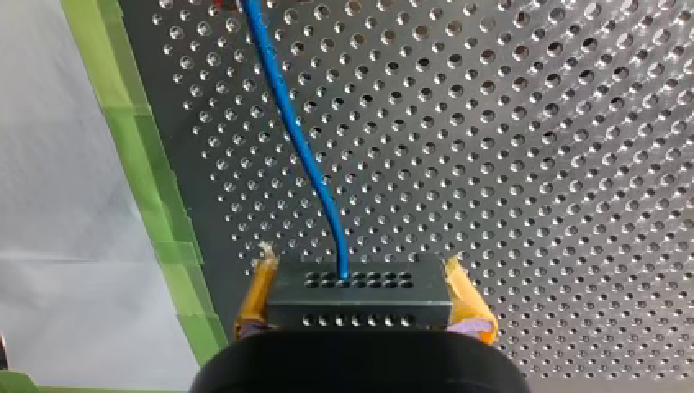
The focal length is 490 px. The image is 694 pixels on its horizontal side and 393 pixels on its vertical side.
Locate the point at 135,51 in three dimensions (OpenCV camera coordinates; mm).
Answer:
(-148, -110, 342)

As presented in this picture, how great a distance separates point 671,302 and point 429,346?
0.41m

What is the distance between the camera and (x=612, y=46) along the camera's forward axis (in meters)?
0.30

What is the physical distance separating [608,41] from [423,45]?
11.0 cm

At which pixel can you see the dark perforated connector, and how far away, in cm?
[360, 298], 11.0 cm

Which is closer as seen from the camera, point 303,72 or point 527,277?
point 303,72

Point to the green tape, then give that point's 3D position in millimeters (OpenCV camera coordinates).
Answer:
(154, 203), at (-164, -5, 416)

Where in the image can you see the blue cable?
[298, 138]

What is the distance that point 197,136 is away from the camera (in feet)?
1.23

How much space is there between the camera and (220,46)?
0.33m

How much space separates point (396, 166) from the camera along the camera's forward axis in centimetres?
36.6

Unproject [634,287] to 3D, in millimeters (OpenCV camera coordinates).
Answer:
(230, 62, 400)

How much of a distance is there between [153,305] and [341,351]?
1.522 ft

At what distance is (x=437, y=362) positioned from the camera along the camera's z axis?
0.08 metres

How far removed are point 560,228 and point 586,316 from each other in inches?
3.93

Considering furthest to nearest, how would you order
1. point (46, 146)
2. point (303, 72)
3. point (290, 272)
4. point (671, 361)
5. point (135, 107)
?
point (671, 361) → point (46, 146) → point (135, 107) → point (303, 72) → point (290, 272)

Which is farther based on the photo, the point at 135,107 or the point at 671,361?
the point at 671,361

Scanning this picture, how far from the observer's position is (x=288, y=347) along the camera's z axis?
81 mm

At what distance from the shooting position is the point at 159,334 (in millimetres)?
520

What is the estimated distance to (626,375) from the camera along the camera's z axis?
0.46 m
